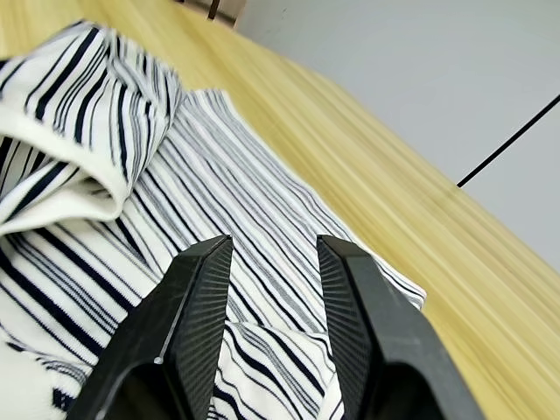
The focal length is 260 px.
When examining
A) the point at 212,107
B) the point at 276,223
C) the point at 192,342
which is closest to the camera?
the point at 192,342

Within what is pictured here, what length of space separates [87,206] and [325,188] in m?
0.251

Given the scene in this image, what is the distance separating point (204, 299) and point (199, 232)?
0.120 m

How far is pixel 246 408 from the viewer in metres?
0.119

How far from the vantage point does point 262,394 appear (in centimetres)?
12.6

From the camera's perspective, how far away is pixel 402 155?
63.8 cm

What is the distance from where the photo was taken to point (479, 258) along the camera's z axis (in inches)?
15.96

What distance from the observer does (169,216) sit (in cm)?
17.8

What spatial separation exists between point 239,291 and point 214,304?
3.41 inches

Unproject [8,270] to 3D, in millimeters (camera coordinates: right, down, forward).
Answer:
(-115, 20, 110)

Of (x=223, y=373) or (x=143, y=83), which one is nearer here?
(x=223, y=373)

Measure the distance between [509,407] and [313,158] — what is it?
0.325 metres

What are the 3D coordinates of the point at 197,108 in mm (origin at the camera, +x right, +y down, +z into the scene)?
(-97, -135, 312)

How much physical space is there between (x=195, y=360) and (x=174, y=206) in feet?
0.466

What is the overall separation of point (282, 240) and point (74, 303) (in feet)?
0.459

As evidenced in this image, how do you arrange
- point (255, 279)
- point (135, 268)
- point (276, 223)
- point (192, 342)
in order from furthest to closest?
1. point (276, 223)
2. point (255, 279)
3. point (135, 268)
4. point (192, 342)

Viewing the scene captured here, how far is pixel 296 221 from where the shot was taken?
0.818 ft

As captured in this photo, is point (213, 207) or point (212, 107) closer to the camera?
point (213, 207)

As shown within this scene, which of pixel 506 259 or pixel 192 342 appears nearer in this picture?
pixel 192 342

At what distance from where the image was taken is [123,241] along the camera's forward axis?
14.7 cm

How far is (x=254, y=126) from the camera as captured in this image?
361 mm

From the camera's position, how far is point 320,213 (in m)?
0.283

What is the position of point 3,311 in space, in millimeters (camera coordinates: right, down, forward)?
(-107, 34, 101)
